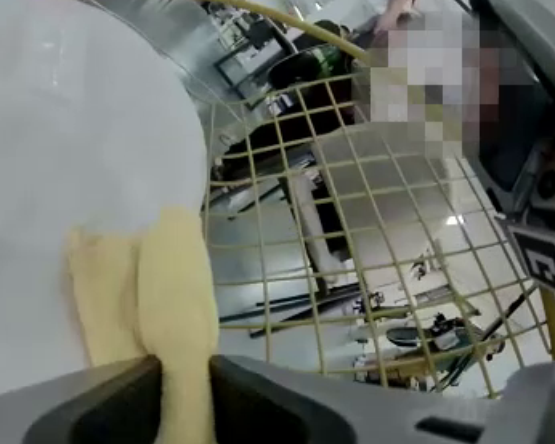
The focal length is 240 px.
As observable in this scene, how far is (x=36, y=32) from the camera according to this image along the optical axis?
3.86 inches

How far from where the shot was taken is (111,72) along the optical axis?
16.9 centimetres

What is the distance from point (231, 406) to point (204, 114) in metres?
1.75

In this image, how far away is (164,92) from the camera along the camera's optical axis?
22.7 cm

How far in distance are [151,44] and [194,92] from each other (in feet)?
1.57

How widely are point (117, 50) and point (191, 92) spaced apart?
162.3 centimetres

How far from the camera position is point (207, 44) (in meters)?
2.73

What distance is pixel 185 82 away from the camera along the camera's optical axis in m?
1.51

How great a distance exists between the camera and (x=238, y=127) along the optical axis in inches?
79.60

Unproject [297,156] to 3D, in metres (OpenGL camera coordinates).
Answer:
(0.083, 0.252, -0.959)

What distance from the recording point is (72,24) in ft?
0.42

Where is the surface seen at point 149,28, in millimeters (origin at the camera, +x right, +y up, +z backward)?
(-860, 1600, -1462)

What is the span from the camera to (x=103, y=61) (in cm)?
16.0
